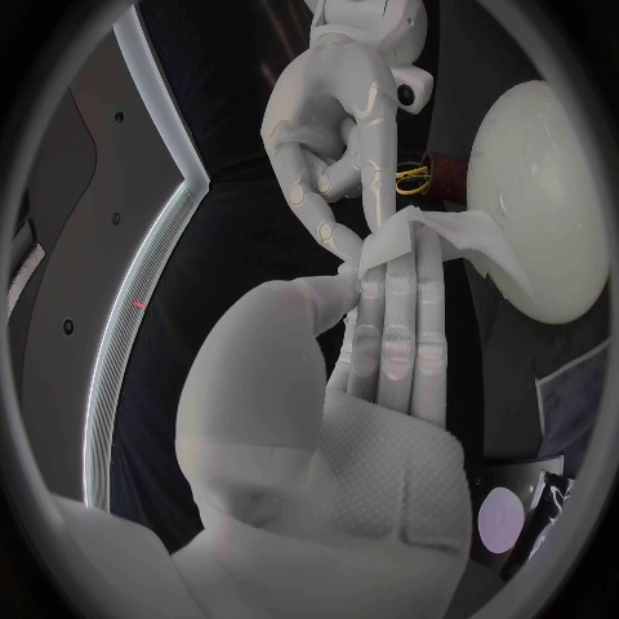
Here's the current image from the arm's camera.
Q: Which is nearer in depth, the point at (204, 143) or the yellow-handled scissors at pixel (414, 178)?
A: The yellow-handled scissors at pixel (414, 178) is the nearer one.
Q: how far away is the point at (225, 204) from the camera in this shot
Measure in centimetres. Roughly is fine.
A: Somewhere near 110cm.
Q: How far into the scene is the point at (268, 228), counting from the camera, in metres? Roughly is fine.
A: Maybe 0.88m.
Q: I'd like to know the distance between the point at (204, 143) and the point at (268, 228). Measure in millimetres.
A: Roughly 971mm in a straight line.
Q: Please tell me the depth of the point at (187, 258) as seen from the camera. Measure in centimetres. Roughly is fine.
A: Roughly 100cm from the viewpoint.
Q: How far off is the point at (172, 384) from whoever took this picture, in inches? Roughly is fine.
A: It's about 28in away.
